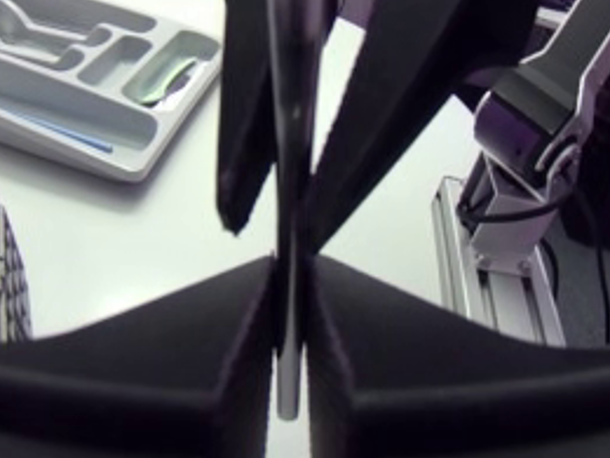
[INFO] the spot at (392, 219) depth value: 493 millimetres.
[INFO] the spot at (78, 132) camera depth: 484 millimetres.
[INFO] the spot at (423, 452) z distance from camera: 45 millimetres.
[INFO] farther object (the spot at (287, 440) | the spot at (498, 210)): The spot at (498, 210).
